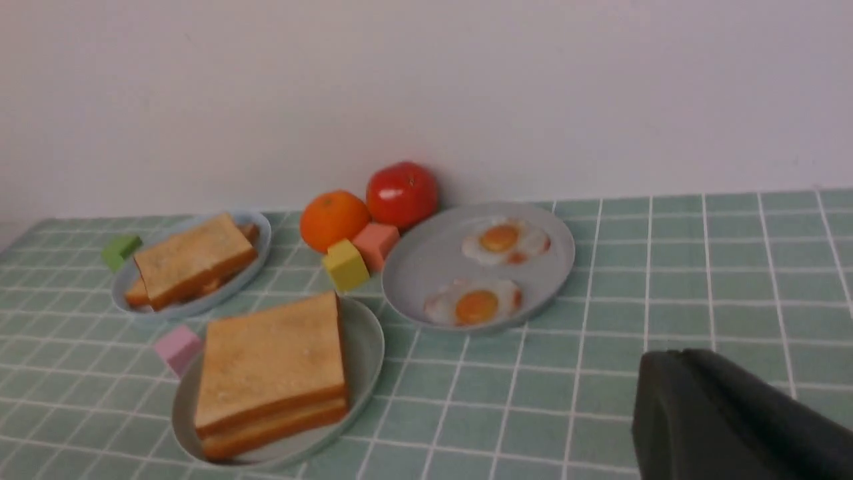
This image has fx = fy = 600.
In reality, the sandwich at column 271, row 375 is 11.7 centimeters wide.
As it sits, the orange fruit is 6.4 centimeters tall.
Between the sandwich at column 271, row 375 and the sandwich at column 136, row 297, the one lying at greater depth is the sandwich at column 136, row 297.
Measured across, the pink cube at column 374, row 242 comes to 3.8 centimeters.
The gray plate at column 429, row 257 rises 1.7 centimeters from the table.
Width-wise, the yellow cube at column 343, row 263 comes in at 3.6 centimeters.
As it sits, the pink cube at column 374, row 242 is 3.9 centimeters tall.
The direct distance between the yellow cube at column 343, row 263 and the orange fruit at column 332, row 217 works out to 6.4 centimeters.
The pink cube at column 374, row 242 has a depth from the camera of 60.9 centimeters.
